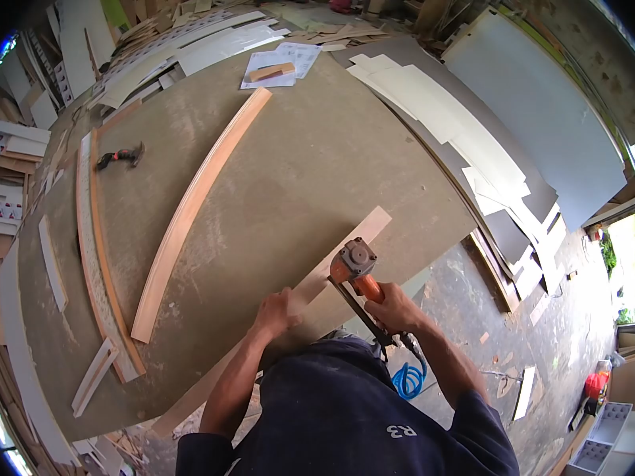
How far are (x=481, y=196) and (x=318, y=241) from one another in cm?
151.9

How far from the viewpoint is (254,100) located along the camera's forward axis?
2.379 feet

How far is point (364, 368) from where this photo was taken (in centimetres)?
40.8

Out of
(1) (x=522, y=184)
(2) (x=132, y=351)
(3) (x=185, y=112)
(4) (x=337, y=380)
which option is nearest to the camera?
(4) (x=337, y=380)

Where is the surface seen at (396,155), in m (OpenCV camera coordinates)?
(0.254, -0.272, 0.739)

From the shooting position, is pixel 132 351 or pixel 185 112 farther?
pixel 185 112

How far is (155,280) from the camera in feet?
1.863

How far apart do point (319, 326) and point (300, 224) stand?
277 millimetres

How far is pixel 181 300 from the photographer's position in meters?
0.596

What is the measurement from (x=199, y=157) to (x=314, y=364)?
713 mm

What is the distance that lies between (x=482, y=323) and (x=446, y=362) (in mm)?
1364

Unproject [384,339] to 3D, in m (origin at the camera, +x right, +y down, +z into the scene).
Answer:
(0.149, 0.225, 0.499)

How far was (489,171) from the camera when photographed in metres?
1.571

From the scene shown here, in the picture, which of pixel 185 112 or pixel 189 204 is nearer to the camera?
pixel 189 204

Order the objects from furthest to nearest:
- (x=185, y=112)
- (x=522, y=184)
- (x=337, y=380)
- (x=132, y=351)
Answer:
(x=522, y=184) → (x=185, y=112) → (x=132, y=351) → (x=337, y=380)

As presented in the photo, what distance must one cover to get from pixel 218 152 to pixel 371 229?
1.655 feet

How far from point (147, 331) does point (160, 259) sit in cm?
22.1

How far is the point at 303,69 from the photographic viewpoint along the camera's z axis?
82.4 centimetres

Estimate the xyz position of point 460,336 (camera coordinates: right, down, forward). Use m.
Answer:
(0.933, 0.629, 1.309)

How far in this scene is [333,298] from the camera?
2.076 feet

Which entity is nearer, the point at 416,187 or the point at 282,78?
the point at 416,187

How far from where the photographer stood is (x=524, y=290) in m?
1.328

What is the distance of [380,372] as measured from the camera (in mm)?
413
